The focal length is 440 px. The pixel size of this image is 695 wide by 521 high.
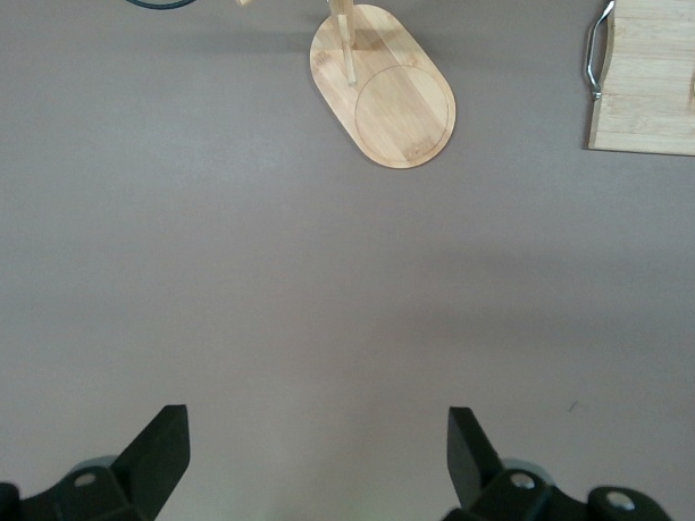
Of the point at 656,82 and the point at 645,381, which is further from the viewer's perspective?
the point at 645,381

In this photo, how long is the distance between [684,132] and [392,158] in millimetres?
368

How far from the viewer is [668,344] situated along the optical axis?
0.612 metres

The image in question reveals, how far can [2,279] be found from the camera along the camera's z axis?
622 mm

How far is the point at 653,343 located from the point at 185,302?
0.661 m

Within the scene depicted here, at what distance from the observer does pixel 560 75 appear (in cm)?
56.3

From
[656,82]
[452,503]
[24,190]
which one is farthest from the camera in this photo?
[452,503]

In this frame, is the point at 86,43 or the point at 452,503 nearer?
the point at 86,43

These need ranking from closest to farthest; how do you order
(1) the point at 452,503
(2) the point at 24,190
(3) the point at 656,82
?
(3) the point at 656,82
(2) the point at 24,190
(1) the point at 452,503

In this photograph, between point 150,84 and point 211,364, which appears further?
point 211,364

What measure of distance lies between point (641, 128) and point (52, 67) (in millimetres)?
766

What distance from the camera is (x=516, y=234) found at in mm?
595

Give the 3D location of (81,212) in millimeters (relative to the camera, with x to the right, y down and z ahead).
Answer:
(-370, -66, 606)

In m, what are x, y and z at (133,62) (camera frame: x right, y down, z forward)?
(-0.281, -0.259, 0.575)

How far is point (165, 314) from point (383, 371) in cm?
32.2

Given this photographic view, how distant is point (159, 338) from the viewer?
2.066 ft

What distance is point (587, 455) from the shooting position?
63.8 cm

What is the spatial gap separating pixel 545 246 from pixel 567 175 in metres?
0.098

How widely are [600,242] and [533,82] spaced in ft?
0.757

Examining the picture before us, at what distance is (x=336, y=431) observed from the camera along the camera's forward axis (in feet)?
2.112

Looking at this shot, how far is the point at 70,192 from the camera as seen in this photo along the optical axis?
0.602m

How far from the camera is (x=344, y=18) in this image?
45.5 centimetres

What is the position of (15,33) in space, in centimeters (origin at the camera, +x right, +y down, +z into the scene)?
(-43.4, -29.7, 57.3)
